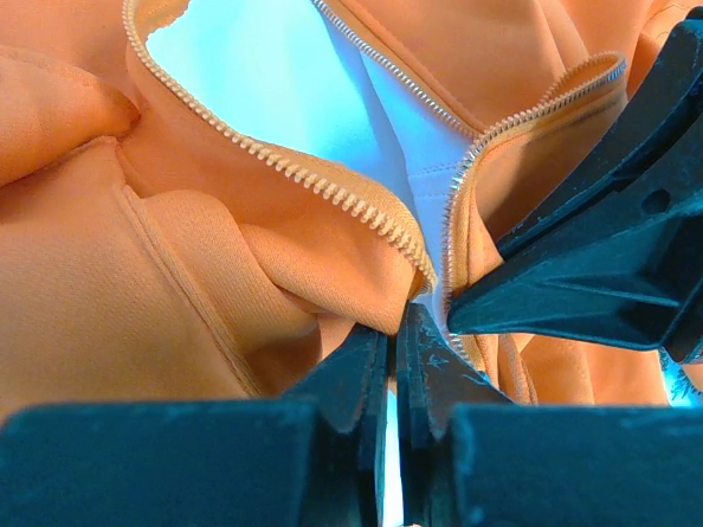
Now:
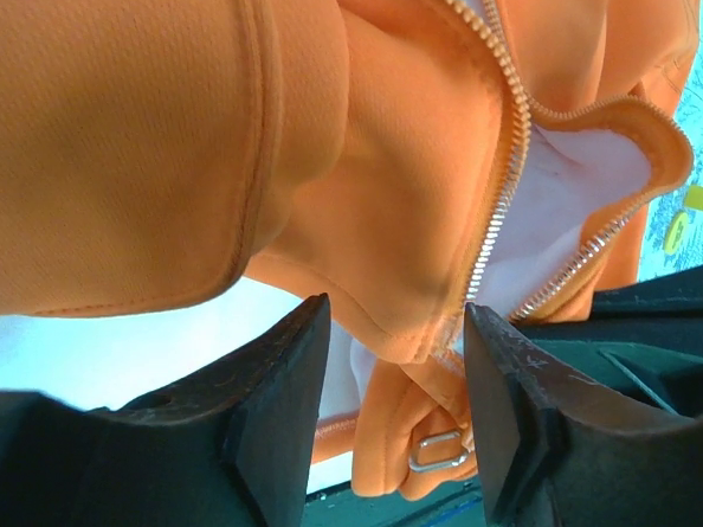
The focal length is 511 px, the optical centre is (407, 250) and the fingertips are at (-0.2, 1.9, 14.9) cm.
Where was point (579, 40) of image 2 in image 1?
[520, 53]
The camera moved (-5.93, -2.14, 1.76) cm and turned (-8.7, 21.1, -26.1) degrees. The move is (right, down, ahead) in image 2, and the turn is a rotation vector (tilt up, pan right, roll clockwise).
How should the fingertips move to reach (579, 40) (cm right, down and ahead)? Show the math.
In image 1: (520, 53)
Lens distortion: small
Corrected for the turn = (520, 53) rotated by (8.7, -21.1, 26.1) degrees = (432, 2)
Disparity in x = 432 - 579 = -147 px
Pixels from centre = 432 - 407 = 25 px
Depth = (focal length * move right - pixels from centre * move ahead) / disparity = (511 * (-5.93) - 25 * 1.76) / (-147) = (-3030.23 - 44) / (-147) = -3074.23 / (-147) = 20.9 cm
Right of the camera = (x - centre x) * depth / focal length = (579 - 407) * 20.9 / 511 = 7.0 cm
Down from the camera = (y - centre y) * depth / focal length = (40 - 250) * 20.9 / 511 = -8.6 cm
From the fingertips = (right, down, depth) - fingertips = (7.0, -8.6, 20.9) - (-0.2, 1.9, 14.9) = (7.2, -10.5, 6.0) cm
Between the fingers? no
